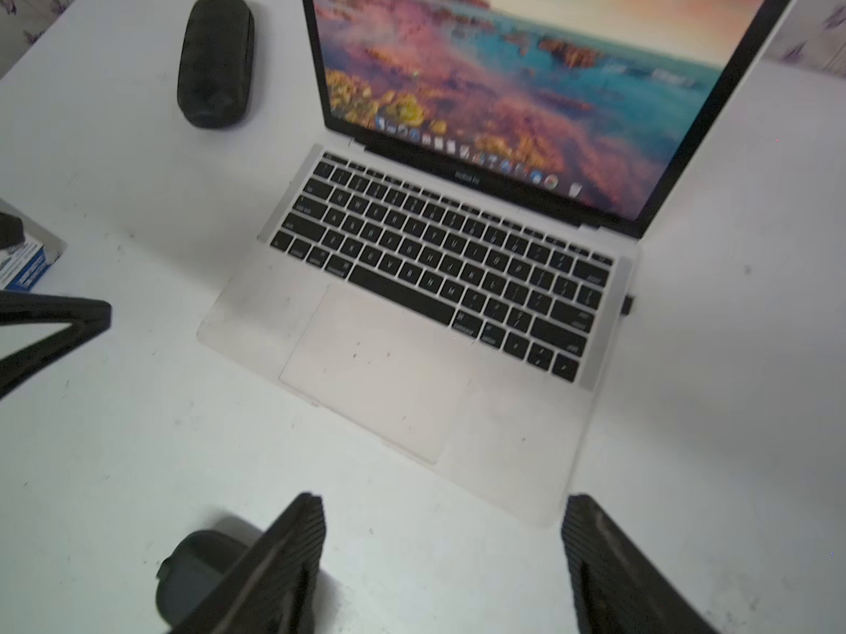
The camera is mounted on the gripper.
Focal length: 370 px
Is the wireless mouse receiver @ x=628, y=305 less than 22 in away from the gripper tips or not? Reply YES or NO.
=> YES
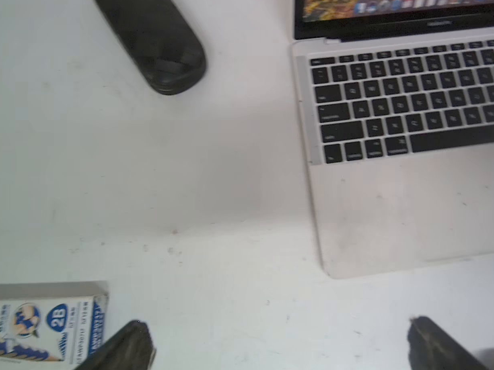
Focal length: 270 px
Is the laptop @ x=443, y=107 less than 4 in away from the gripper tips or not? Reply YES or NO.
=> NO
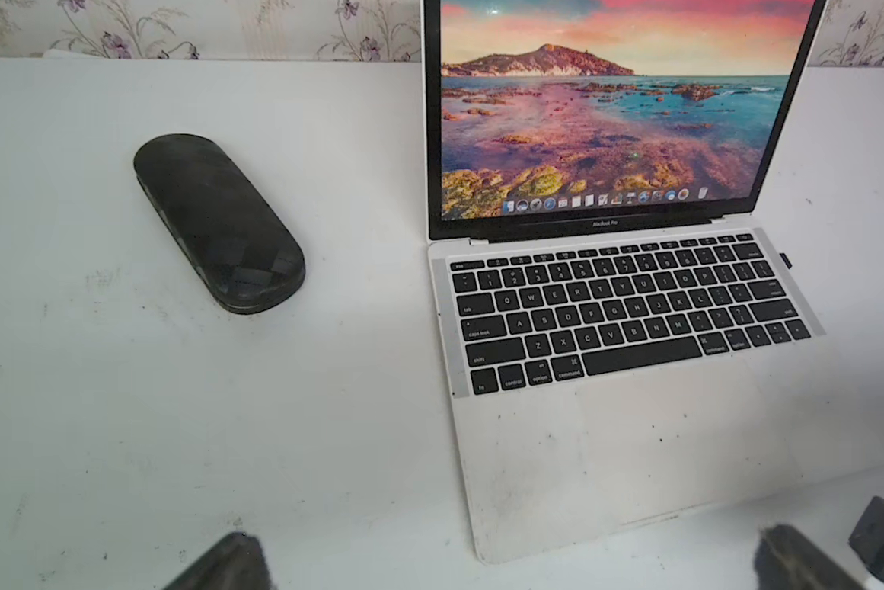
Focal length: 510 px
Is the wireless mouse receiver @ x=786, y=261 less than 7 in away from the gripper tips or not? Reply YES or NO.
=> NO
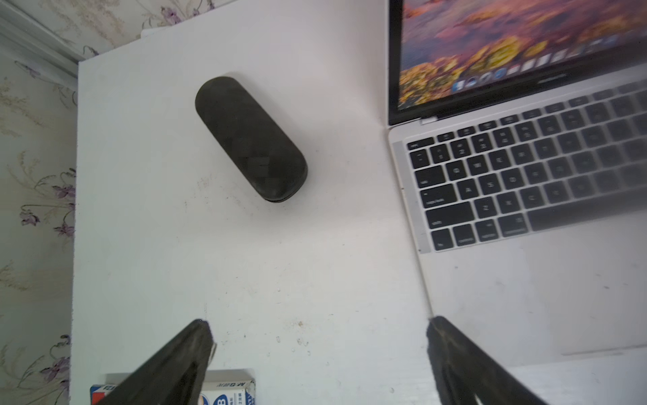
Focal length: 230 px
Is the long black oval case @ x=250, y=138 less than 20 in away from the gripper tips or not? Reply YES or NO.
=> YES
